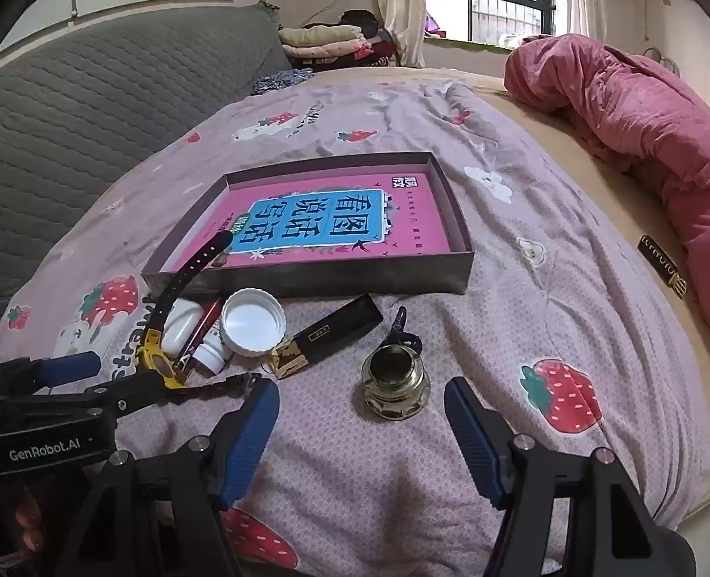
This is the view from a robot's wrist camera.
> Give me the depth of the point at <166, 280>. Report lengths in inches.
about 10 in
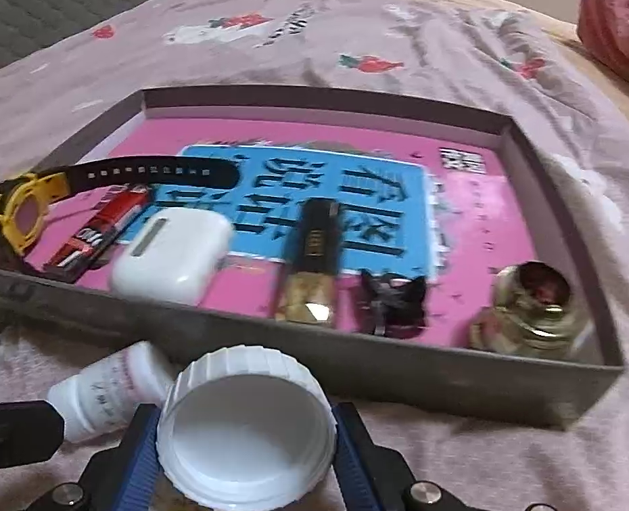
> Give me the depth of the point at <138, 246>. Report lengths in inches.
about 7 in
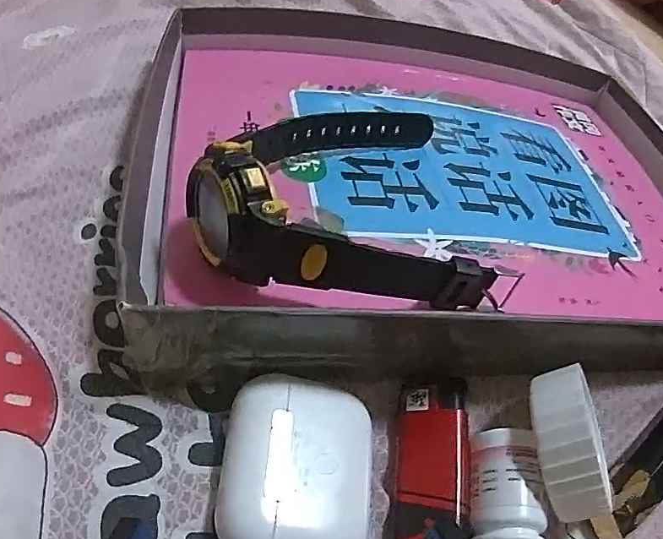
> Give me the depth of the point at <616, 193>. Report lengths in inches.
about 11 in
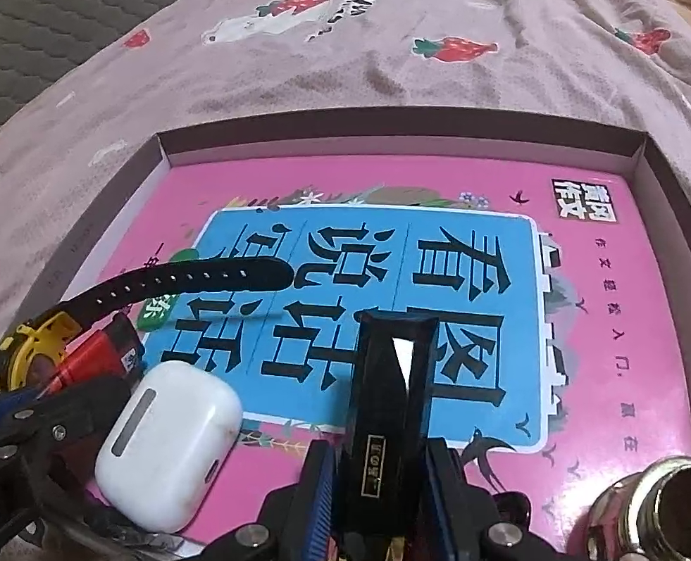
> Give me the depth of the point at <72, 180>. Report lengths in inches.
about 12 in
